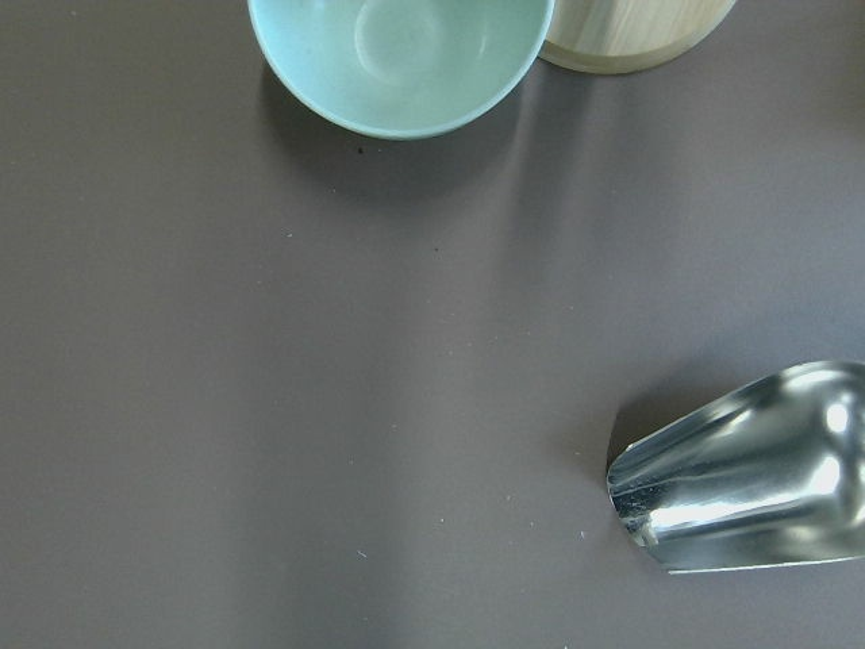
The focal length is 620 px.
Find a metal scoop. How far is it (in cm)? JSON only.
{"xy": [757, 475], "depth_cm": 31.1}
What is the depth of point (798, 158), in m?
0.327
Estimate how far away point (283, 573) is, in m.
0.342
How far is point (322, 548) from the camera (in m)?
0.341
